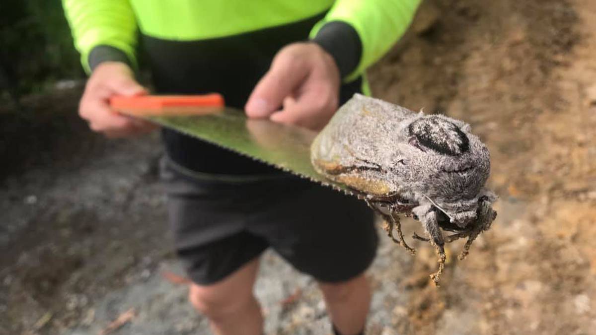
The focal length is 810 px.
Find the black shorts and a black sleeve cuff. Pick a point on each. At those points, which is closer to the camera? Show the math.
Black shorts: pixel (266, 223), depth ≈ 144.3 cm
Black sleeve cuff: pixel (340, 45), depth ≈ 122.6 cm
Depths: 122.6 < 144.3
Closer to the camera: black sleeve cuff
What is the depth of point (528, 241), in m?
1.630
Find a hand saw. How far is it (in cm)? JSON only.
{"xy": [229, 131], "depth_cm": 113.1}
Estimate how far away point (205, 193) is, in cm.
144.5
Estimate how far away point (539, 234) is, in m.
1.610
